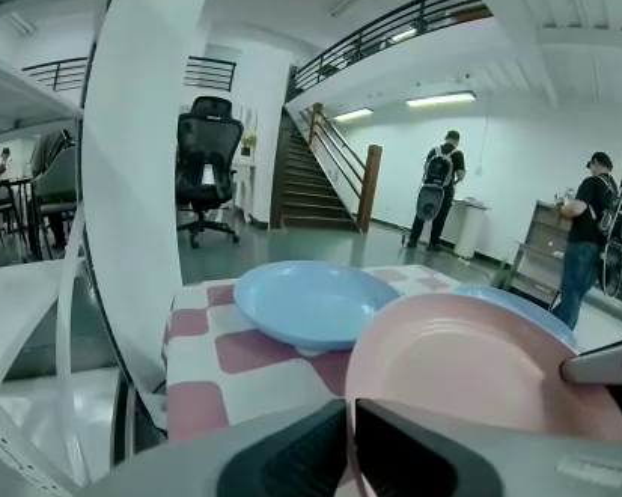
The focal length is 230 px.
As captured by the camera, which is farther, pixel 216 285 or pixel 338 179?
pixel 338 179

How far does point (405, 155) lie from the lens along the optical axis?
4073 millimetres

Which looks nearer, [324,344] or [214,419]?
[214,419]

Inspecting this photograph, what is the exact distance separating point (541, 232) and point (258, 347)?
3.44m

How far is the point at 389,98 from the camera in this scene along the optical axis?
4013 mm

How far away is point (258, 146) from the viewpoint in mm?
2797

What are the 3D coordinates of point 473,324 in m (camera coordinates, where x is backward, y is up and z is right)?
(-0.147, -0.058, 0.131)

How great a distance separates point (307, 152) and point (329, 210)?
1723 mm

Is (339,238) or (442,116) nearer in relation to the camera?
(339,238)

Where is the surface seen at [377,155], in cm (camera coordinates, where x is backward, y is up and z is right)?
(-310.3, 134.5, 90.6)

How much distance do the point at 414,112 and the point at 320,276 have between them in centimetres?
474.0

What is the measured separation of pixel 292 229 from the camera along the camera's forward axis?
2846mm

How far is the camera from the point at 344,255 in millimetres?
2058

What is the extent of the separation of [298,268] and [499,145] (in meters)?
3.76

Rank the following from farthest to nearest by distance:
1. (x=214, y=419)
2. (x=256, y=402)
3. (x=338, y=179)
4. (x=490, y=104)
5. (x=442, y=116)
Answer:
(x=338, y=179), (x=442, y=116), (x=490, y=104), (x=256, y=402), (x=214, y=419)

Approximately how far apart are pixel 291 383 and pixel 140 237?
56.7cm

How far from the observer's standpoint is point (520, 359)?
122 mm

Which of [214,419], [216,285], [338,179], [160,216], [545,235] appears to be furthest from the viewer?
[338,179]

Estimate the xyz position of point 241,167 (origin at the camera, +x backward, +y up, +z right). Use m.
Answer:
(-2.843, 1.021, -0.875)

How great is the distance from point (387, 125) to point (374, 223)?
6.959 feet

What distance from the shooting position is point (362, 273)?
1.353 ft

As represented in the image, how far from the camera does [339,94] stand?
13.186 feet

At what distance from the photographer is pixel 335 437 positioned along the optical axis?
0.07 meters
